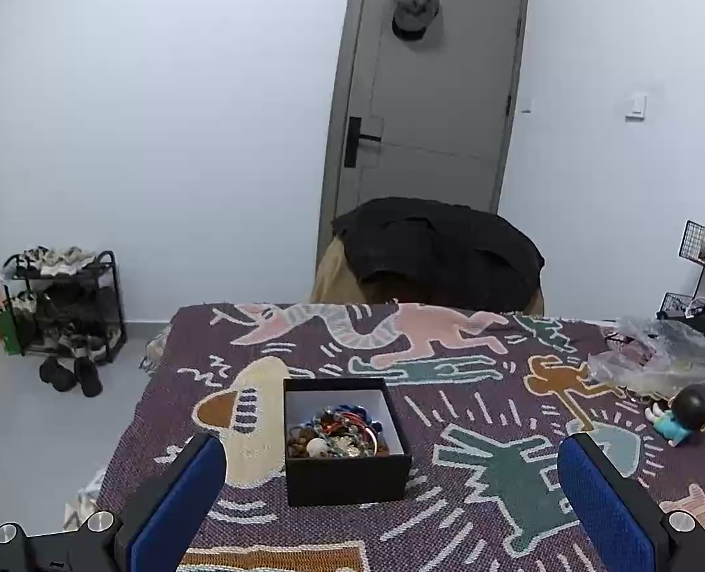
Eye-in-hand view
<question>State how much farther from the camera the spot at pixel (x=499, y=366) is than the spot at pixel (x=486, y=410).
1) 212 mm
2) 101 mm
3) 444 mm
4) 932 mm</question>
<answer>2</answer>
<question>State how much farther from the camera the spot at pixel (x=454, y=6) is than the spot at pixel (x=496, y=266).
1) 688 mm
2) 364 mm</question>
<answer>1</answer>
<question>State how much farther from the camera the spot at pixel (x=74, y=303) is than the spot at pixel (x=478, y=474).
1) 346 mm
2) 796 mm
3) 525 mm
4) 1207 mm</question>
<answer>4</answer>
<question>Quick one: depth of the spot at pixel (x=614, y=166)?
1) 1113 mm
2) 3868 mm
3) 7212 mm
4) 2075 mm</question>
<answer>1</answer>
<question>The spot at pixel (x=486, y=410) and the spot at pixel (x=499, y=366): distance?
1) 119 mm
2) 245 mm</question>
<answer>1</answer>
